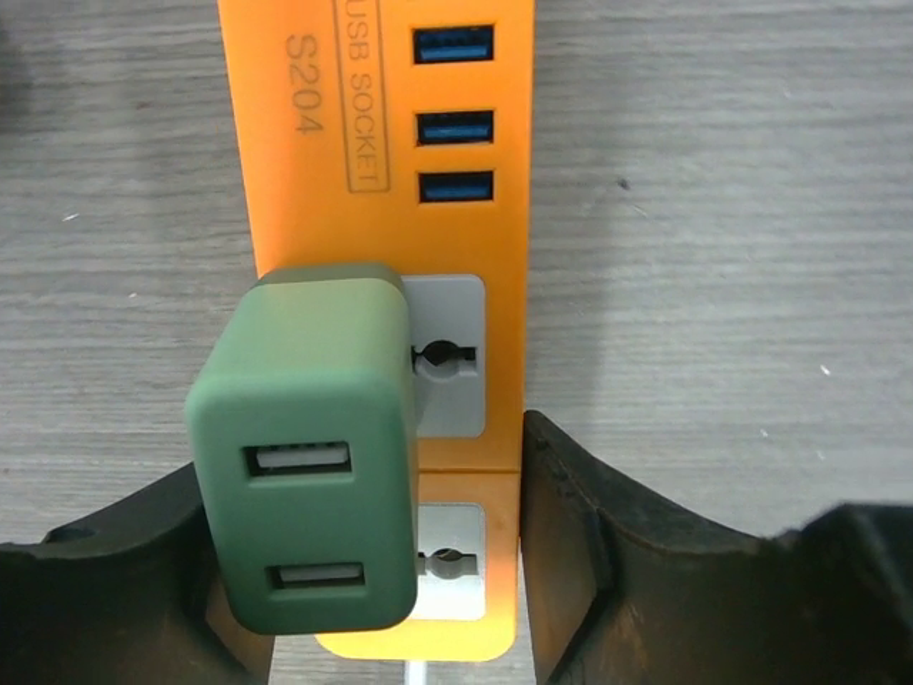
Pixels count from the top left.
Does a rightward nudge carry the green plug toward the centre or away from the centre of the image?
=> toward the centre
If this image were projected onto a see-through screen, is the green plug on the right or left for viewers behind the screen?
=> right
